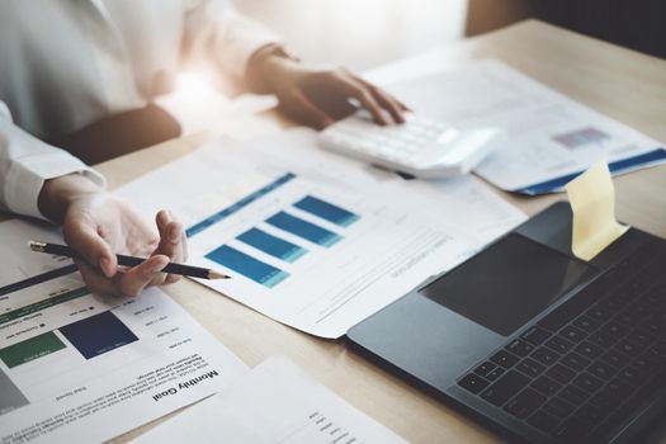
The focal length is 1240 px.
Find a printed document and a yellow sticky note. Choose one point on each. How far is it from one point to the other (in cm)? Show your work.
Printed document: pixel (313, 230), depth ≈ 98.6 cm
Yellow sticky note: pixel (593, 212), depth ≈ 94.9 cm
Offset across the image ≈ 21.4 cm
Depth offset = 98.6 − 94.9 = 3.7 cm
Straight-line distance = √(offset across the image² + depth offset²) = √(21.4² + 3.7²) = 21.7 cm
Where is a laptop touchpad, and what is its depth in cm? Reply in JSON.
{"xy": [508, 283], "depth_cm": 91.3}
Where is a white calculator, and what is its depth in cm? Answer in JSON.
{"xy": [410, 145], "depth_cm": 110.5}
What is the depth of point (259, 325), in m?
0.888
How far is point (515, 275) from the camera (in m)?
0.922
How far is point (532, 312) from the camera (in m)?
0.881
